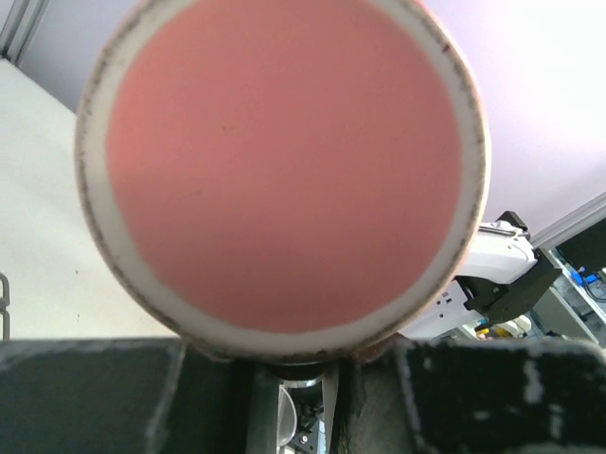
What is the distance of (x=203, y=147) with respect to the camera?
65 millimetres

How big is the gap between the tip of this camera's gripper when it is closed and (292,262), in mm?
85

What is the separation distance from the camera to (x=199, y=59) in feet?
0.213

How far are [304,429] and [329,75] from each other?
2.078ft

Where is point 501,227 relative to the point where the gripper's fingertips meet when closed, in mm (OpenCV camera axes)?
(229, -19, 275)

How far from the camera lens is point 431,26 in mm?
65

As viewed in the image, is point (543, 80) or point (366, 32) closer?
point (366, 32)

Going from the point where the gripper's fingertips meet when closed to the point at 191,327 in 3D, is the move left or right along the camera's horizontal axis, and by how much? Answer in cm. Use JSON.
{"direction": "left", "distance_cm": 1.8}

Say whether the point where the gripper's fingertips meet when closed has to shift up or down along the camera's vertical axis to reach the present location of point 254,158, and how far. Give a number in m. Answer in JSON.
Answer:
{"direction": "up", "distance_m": 0.031}

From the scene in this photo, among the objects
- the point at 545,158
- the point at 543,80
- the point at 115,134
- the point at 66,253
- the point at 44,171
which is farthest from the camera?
the point at 545,158

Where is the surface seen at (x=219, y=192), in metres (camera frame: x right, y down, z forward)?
(-0.015, -0.006, 0.065)

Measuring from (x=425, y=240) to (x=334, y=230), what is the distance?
1.7cm

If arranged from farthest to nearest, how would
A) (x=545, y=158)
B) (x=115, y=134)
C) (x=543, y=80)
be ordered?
(x=545, y=158)
(x=543, y=80)
(x=115, y=134)

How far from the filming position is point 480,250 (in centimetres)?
38.1

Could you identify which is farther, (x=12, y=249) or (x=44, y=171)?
(x=44, y=171)

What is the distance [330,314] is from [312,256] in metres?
0.011

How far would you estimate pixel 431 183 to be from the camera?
6.6 centimetres

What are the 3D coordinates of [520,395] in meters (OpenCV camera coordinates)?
(0.018, 0.014, 0.031)

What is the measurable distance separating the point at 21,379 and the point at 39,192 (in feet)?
2.020

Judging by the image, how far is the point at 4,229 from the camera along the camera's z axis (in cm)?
45.9

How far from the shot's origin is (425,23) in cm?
6.5

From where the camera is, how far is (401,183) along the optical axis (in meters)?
0.066

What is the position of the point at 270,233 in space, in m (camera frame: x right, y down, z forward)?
(-0.006, 0.001, 0.065)

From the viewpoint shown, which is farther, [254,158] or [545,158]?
[545,158]

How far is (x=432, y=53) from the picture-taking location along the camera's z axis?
66 millimetres

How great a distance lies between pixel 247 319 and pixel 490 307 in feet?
1.529
